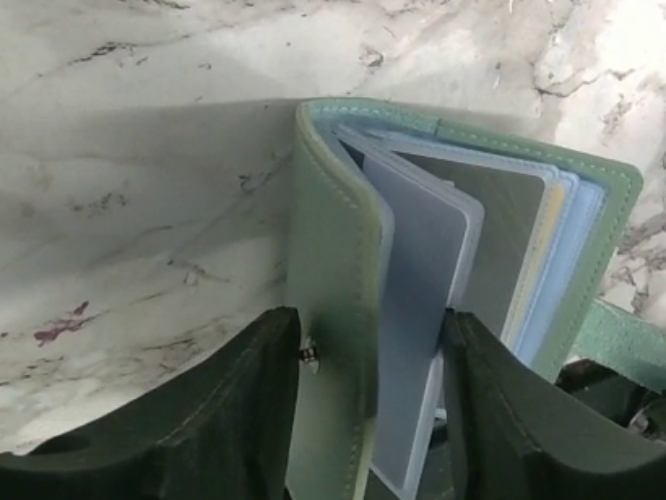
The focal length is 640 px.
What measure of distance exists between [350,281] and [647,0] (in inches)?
6.65

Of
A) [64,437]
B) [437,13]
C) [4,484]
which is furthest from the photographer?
[437,13]

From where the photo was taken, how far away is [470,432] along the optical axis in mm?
100

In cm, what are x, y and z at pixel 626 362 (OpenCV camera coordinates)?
(9.3, 3.6, 19.3)

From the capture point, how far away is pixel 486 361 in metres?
0.104

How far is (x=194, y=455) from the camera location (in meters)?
0.073

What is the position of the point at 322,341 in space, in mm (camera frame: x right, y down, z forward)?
(-2, 21, 145)

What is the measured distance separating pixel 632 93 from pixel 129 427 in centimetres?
23.0

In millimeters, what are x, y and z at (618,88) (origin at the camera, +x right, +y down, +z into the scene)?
(110, -62, 234)

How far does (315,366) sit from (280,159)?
56 millimetres

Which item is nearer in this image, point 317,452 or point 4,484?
point 4,484

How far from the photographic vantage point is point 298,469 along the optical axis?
0.163m

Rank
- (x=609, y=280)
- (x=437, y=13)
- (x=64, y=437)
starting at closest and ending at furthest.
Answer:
(x=64, y=437)
(x=437, y=13)
(x=609, y=280)

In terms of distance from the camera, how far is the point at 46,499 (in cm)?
4.7

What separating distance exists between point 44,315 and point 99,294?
0.013 meters

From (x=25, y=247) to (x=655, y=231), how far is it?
28.9cm

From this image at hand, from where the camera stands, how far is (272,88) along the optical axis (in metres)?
0.158

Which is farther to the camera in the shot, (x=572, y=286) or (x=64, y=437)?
(x=572, y=286)

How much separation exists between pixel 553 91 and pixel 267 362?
0.154 m

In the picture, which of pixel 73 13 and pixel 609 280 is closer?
pixel 73 13

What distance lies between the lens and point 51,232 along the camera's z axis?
14.8 centimetres

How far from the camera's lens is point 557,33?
7.88 inches

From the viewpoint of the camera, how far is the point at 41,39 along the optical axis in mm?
127
